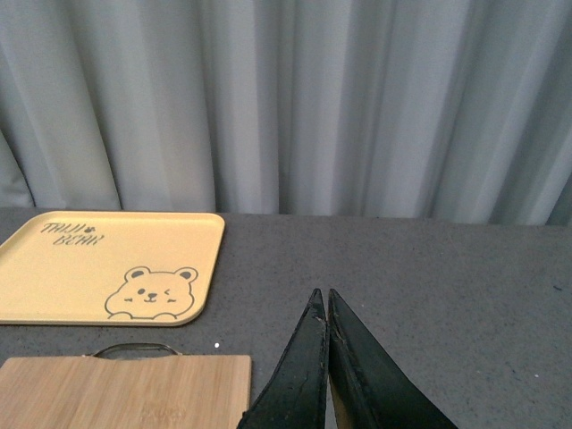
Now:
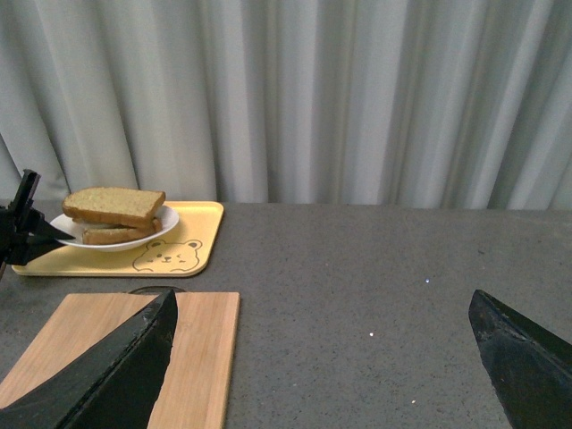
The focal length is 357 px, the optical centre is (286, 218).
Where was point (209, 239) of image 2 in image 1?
[207, 266]
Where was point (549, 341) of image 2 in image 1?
on the gripper
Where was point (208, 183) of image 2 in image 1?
[205, 191]
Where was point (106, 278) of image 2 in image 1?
[69, 326]
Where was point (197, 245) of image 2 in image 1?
[191, 275]
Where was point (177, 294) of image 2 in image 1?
[164, 360]
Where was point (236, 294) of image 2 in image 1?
[246, 358]
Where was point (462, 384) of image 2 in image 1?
out of view
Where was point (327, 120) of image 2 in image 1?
[356, 113]
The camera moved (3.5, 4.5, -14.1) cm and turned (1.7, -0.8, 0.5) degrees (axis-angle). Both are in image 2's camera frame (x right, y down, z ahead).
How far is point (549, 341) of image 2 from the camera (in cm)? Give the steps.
Same point in image 1: it moves with the camera, so can't triangulate
Depth by eye ≈ 7.7 cm
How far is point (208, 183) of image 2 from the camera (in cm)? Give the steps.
Same point in image 1: (205, 191)
Lens distortion: small
Corrected for the turn = (205, 191) rotated by (-1.7, 0.8, -0.5) degrees = (210, 202)
Parallax in y = 202 - 183 = 19 px
Pixels from centre = 202 - 218 = -16 px
Depth = (focal length * move down - pixels from centre * move ahead) / parallax = (357 * 4.5 - (-16) * (-14.1)) / 19 = (1606.5 - 225.6) / 19 = 1380.9 / 19 = 72.7 cm
